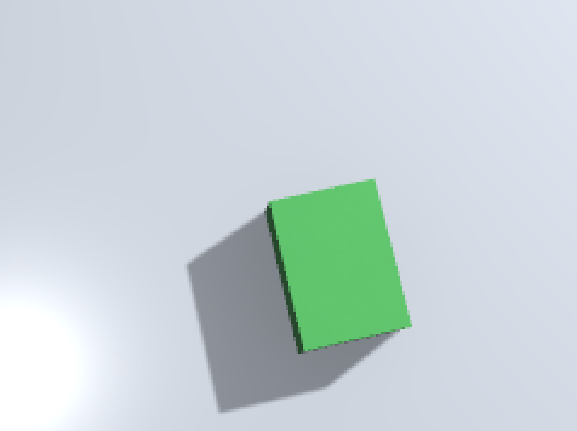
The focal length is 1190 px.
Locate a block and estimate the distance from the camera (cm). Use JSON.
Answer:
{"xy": [338, 265], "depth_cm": 19.4}

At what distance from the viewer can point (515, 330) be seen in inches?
8.11

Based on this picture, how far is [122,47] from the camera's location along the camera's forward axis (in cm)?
20.7

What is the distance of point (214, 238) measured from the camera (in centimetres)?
20.4

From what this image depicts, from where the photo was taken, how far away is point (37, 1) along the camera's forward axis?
8.16 inches

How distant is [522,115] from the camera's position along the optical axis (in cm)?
21.2

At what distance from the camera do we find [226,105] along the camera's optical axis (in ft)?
0.68

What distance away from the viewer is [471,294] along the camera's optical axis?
206mm

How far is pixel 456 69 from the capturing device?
212mm

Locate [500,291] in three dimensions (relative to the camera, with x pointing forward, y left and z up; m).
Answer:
(0.207, -0.036, -0.013)

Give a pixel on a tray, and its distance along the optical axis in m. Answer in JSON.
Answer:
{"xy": [241, 44], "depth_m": 0.209}
